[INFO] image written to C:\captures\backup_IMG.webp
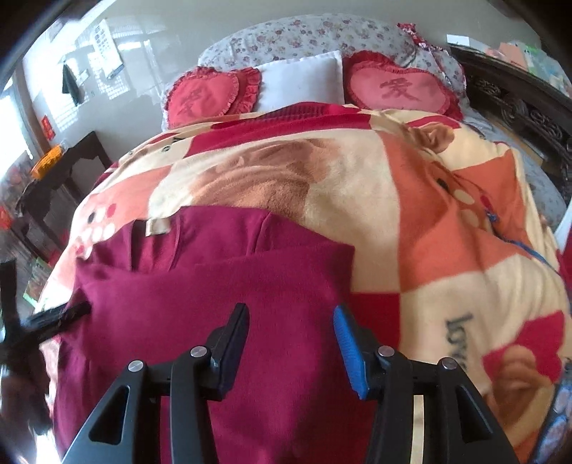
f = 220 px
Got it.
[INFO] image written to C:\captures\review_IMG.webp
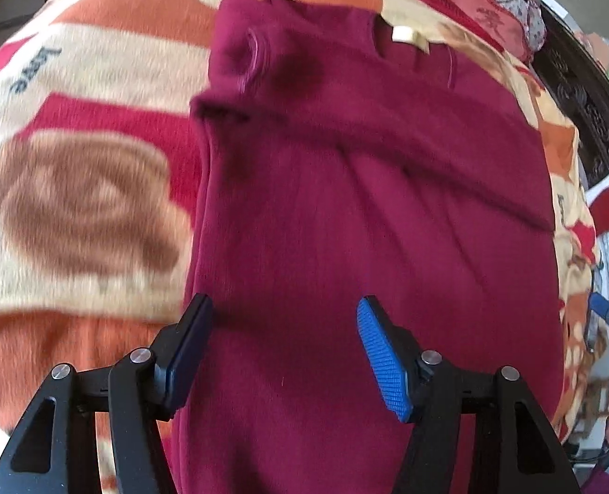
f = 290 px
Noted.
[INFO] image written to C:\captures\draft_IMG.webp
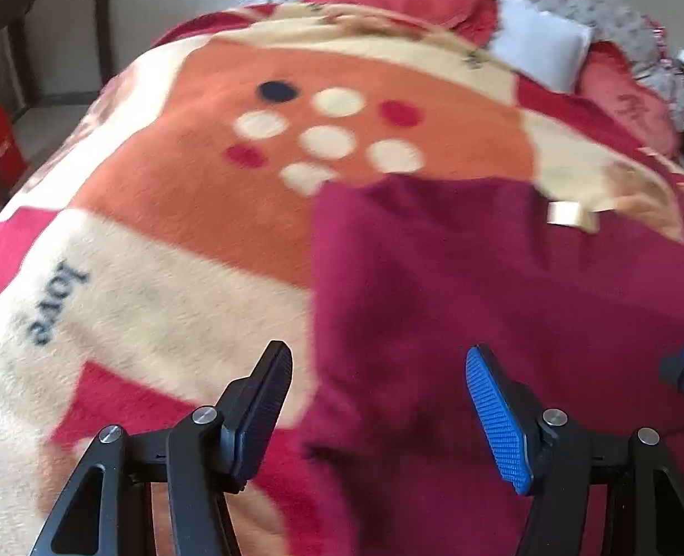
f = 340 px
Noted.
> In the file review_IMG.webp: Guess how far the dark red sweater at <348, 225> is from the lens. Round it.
17 centimetres.
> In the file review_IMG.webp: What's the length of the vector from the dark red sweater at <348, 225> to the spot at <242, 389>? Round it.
11 centimetres.
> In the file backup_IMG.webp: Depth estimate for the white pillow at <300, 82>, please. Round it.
53 centimetres.
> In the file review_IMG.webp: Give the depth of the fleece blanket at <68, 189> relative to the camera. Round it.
12 centimetres.
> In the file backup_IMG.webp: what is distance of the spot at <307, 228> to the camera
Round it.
18 centimetres.
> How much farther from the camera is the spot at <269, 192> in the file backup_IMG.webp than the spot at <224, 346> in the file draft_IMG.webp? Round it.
3 centimetres.
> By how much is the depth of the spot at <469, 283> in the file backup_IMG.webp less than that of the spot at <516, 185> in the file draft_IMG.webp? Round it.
9 centimetres.
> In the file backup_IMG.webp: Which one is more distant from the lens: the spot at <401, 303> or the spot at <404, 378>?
The spot at <401, 303>.
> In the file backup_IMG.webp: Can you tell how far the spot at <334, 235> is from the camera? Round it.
18 centimetres.
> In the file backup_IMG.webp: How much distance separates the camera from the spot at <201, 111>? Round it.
58 centimetres.
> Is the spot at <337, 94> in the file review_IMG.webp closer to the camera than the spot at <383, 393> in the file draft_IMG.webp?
No.
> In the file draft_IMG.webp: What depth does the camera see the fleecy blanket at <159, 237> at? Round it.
18 centimetres.
